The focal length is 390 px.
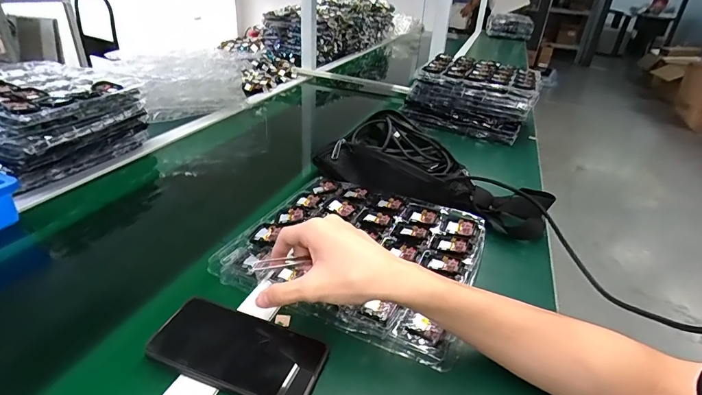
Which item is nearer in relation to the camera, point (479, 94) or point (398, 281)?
point (398, 281)

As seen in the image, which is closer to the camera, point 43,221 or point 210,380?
point 210,380

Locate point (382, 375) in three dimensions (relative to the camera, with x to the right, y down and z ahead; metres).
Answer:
(0.031, 0.175, 0.383)

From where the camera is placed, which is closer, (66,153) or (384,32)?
(66,153)

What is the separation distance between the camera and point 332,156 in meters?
0.682

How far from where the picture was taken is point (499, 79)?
92.0 cm

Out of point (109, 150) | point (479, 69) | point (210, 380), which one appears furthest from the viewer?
point (479, 69)

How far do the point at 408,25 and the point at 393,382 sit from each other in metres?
2.377

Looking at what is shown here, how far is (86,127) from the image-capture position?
0.658 meters

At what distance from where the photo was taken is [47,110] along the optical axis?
59.8 cm

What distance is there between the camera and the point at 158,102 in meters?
0.897

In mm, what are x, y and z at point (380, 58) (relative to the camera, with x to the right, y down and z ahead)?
(174, -811, 2276)

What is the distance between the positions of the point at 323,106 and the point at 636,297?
138.5cm

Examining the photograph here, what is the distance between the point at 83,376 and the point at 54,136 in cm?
37.0

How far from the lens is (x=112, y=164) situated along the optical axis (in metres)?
0.746

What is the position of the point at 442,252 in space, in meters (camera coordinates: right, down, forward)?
(0.118, 0.071, 0.500)

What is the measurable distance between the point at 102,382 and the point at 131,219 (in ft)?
1.044

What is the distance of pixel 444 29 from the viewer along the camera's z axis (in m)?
1.259

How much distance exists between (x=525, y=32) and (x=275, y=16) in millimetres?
1436

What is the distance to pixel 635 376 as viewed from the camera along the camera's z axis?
33.4 centimetres

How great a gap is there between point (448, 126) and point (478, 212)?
15.39 inches

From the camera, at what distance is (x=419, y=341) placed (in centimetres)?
38.6

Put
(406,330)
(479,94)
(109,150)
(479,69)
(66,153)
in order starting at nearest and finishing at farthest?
(406,330)
(66,153)
(109,150)
(479,94)
(479,69)
